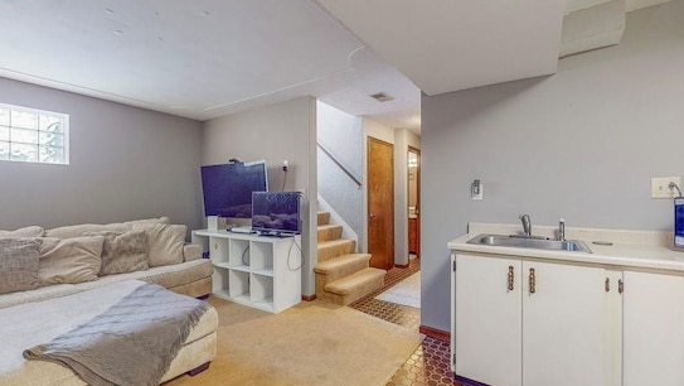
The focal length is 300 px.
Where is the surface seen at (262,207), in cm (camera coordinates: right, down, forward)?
(-89, 17, 348)

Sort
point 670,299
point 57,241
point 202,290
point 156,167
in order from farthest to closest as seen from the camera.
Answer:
1. point 156,167
2. point 202,290
3. point 57,241
4. point 670,299

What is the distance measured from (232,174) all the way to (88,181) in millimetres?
1547

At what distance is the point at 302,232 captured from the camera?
3.53 metres

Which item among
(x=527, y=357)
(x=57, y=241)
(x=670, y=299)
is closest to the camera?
(x=670, y=299)

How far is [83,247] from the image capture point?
2978 mm

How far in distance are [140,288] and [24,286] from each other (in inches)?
39.3

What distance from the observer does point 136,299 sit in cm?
224

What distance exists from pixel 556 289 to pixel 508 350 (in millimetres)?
454

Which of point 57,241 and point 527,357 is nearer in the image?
point 527,357

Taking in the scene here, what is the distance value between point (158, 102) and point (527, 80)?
3934 mm

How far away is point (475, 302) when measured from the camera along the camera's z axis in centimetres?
179

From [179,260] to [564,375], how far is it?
144 inches

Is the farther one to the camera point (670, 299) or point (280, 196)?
point (280, 196)

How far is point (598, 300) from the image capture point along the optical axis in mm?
1449

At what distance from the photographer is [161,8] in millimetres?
1879

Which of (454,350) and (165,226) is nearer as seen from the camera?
(454,350)

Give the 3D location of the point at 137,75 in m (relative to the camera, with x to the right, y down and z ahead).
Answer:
(-1.90, -1.10, 2.92)

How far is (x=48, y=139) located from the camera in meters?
3.40

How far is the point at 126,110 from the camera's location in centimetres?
389

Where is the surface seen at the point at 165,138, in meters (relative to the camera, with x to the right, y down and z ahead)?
(-2.40, -0.75, 4.25)

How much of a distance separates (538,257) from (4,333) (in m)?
3.02

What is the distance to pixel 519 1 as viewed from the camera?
130 centimetres
